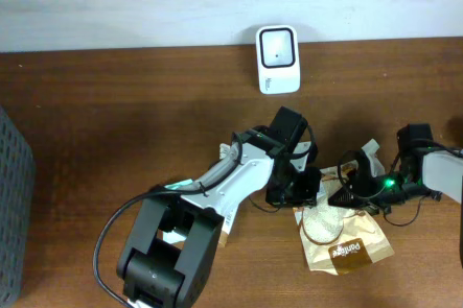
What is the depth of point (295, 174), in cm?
82.1
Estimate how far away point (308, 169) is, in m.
0.855
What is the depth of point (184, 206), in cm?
54.6
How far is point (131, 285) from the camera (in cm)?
54.7
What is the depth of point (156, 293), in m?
0.537
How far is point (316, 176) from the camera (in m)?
0.841
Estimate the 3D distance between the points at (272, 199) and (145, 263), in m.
0.371
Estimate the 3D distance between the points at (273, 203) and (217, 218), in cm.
35.6
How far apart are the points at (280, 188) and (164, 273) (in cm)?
32.8
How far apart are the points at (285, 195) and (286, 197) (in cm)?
1.0
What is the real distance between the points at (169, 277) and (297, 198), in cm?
36.1
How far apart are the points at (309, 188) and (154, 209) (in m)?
0.367
